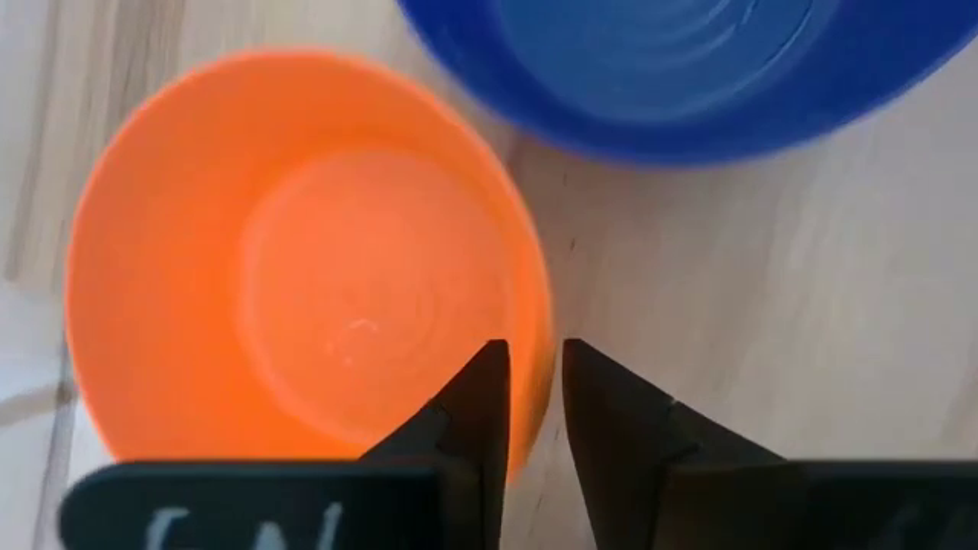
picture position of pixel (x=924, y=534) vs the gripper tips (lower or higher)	Lower
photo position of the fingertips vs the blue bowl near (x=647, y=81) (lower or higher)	Lower
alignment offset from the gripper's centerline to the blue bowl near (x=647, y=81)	3.0 centimeters right, 6.0 centimeters up
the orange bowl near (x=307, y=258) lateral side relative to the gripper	Left
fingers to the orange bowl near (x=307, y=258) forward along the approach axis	4.9 centimeters
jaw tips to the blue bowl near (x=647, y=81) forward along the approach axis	4.4 centimeters
